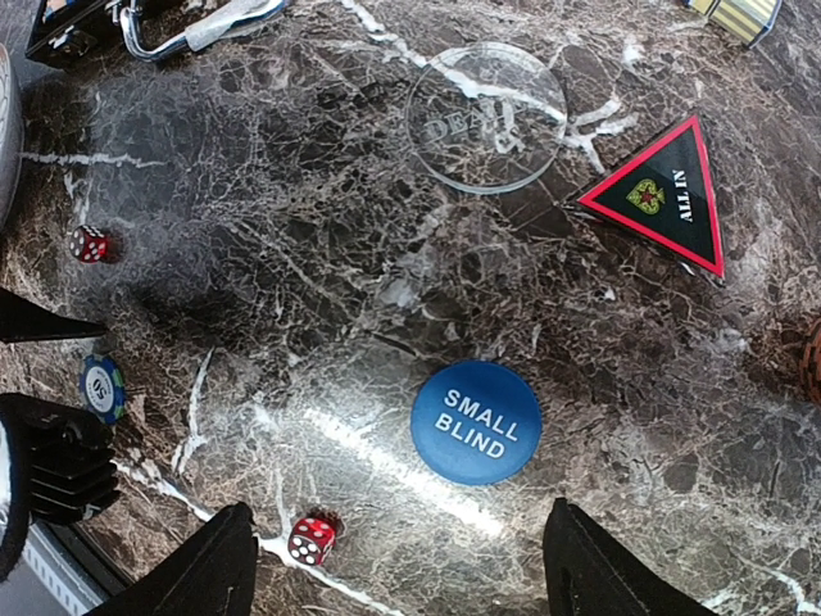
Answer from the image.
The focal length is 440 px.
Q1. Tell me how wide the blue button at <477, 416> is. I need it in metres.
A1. 0.05

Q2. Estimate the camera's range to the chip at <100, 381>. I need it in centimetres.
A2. 20

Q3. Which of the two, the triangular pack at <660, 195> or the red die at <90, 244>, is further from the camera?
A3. red die

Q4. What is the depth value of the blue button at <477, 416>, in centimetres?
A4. 16

